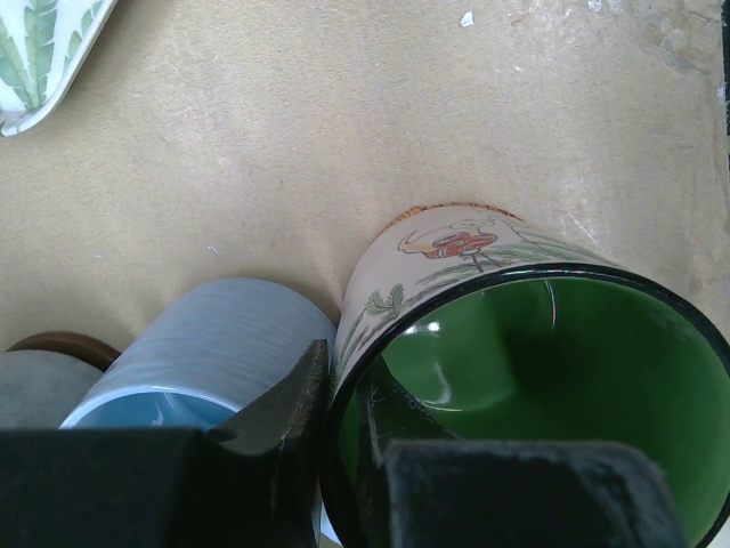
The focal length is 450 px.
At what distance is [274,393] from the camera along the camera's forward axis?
0.098 m

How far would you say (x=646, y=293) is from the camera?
102mm

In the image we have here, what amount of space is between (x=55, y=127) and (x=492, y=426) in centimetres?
24.0

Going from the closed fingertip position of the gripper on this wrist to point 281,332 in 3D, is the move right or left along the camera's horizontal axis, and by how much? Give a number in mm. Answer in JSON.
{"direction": "left", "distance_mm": 27}

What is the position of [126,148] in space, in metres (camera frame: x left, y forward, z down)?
(0.113, 0.203, -0.059)

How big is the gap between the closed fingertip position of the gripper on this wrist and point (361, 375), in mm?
47

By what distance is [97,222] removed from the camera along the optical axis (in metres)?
0.215

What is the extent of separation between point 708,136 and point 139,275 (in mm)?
273

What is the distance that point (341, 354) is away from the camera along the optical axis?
121 mm

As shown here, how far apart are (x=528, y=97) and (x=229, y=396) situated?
0.550ft

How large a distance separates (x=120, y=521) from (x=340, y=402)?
0.074 meters

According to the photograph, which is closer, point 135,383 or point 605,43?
point 135,383

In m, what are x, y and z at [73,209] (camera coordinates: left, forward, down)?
(0.144, 0.213, -0.033)

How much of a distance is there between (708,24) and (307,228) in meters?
0.188

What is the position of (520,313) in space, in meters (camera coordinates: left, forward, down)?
(-0.069, 0.205, 0.016)

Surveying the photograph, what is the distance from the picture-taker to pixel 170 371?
0.450ft

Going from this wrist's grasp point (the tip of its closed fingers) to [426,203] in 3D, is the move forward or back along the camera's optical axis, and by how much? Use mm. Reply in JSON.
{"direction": "forward", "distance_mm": 57}

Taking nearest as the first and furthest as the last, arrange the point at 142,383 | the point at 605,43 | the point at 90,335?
the point at 142,383 → the point at 605,43 → the point at 90,335

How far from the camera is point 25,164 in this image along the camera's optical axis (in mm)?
207

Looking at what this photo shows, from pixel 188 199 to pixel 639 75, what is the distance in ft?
0.678

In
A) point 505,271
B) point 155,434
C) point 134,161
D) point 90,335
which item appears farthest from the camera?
point 90,335

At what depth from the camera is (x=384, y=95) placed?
19.2 cm

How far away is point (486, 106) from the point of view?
0.191 metres

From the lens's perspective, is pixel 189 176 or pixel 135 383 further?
pixel 189 176

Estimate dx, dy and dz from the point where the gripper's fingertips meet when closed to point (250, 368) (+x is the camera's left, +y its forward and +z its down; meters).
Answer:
(0.032, 0.000, 0.005)

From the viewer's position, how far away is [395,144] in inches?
7.79
